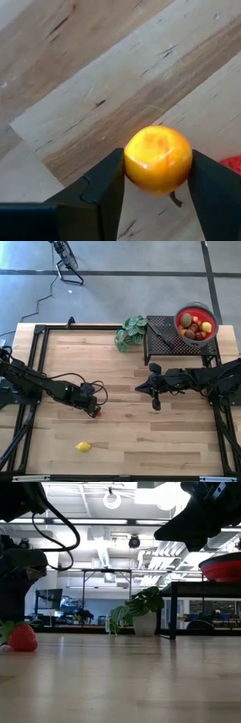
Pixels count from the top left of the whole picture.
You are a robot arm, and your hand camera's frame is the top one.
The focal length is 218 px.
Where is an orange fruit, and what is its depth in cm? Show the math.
Location: (158, 159)
Edges: (136, 185), (180, 133)
Apparent size = sqrt((180 - 136)^2 + (185 - 133)^2) = 68 px
Physical size ≈ 2.9 cm
Depth = focal length * physical size / apparent size = 218 * 2.9 / 68 = 9.3 cm
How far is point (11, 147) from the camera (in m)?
0.10
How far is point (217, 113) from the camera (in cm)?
12.2
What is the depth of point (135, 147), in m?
0.09
